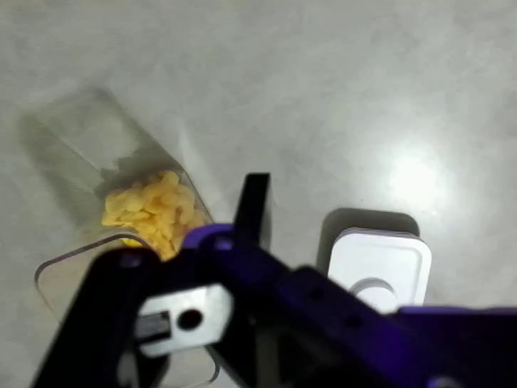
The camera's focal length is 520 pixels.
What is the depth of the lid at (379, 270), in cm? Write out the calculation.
Physical size ≈ 10.6 cm
Endpoints: (329, 265), (428, 276)
Size in the image = √((428 − 329)² + (276 − 265)²) = 100 px
Depth = focal length × physical size / size in the image = 520 × 10.6 / 100 = 55.1 cm
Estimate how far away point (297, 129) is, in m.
0.53
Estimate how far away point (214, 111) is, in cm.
52.3
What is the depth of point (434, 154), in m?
0.55
